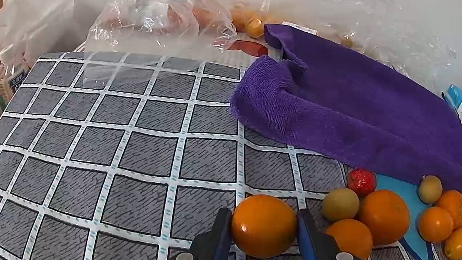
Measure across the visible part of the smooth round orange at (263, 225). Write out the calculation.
Actual size ≈ 3.2 cm
Edges: (259, 258), (268, 195)
Size in pixels = √((268 - 259)² + (258 - 195)²) = 64 px
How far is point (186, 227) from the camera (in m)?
0.116
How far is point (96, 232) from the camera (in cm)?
9.7
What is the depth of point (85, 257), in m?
0.085
